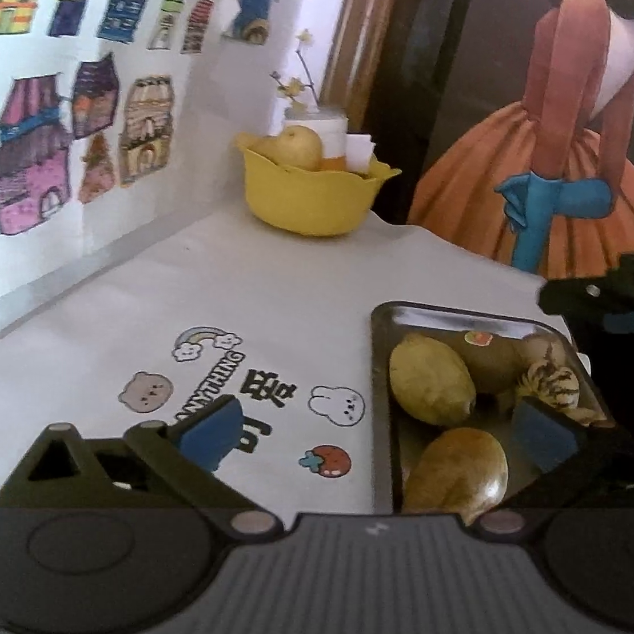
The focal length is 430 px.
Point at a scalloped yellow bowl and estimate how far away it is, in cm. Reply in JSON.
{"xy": [305, 203], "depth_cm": 47.4}
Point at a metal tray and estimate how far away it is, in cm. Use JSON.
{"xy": [407, 438], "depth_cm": 27.3}
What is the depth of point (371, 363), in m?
0.323
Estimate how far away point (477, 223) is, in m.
0.855
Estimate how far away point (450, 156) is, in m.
0.805
